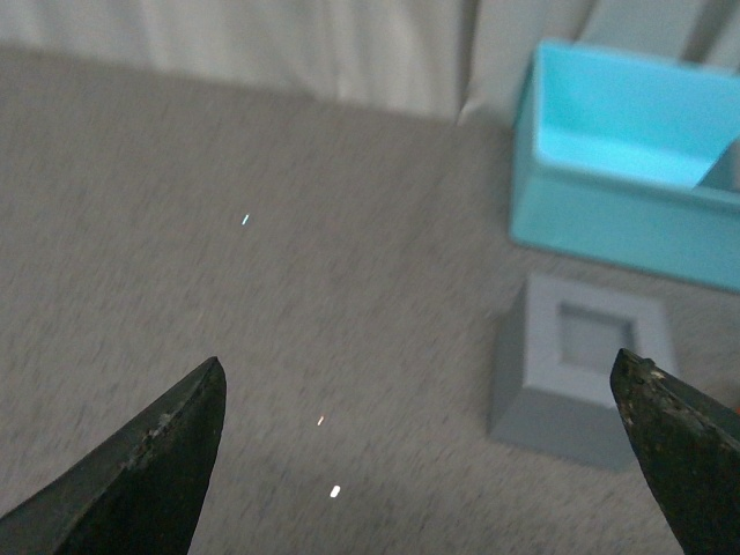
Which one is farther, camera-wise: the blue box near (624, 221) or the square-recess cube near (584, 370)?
The blue box.
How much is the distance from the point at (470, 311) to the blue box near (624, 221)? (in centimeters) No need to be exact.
Approximately 15 cm.
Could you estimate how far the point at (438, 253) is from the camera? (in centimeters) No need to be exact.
Approximately 44 cm.
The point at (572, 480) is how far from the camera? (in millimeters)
Approximately 309 mm.
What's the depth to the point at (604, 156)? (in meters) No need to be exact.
Approximately 0.56 m.
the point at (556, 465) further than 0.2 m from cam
Yes.
